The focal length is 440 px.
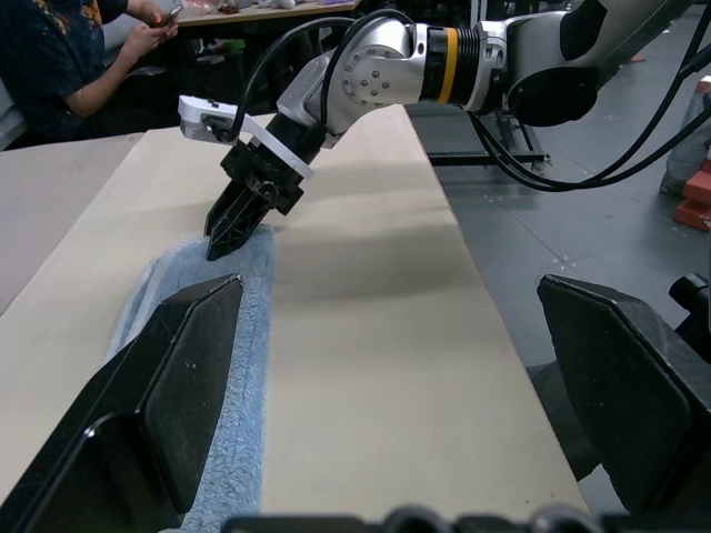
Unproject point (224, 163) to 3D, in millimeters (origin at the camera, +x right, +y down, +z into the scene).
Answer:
(-106, -85, 359)

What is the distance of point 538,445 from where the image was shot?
220 mm

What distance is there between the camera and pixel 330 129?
36.9 cm

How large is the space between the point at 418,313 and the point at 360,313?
1.56 inches

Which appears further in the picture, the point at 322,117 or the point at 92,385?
the point at 322,117

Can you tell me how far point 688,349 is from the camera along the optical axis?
2.60 inches

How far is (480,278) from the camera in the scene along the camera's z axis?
1.057 feet

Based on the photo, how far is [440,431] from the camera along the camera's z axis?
23.1 cm

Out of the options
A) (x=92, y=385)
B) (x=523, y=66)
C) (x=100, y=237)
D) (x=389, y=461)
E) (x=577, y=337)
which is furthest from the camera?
(x=100, y=237)

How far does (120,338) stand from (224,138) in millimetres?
166

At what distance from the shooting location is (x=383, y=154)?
1.659ft

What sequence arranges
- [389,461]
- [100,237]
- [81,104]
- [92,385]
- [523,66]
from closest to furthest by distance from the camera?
[92,385], [389,461], [523,66], [100,237], [81,104]

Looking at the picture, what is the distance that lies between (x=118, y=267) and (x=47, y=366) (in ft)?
0.359

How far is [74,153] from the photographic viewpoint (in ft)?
2.093

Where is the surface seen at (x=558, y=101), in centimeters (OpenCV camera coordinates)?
(14.6, -11.9, 31.1)

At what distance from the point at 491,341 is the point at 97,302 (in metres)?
0.297

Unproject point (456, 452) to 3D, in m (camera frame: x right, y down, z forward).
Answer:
(0.052, 0.094, 0.222)

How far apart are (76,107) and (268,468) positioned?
145.1 cm

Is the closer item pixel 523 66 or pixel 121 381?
pixel 121 381

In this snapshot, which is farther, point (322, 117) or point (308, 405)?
point (322, 117)

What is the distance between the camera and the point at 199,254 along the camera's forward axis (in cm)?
37.9

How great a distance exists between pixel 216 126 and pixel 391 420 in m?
0.251

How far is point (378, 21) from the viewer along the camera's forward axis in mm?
318
